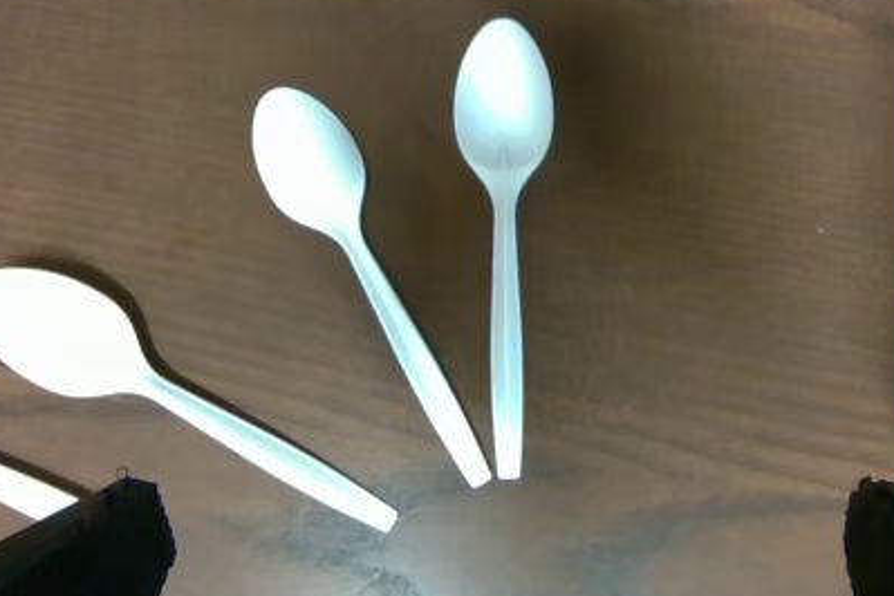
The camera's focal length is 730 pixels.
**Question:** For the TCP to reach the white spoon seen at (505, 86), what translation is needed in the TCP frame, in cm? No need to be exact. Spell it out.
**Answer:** zero centimetres right, one centimetre up, twenty centimetres forward

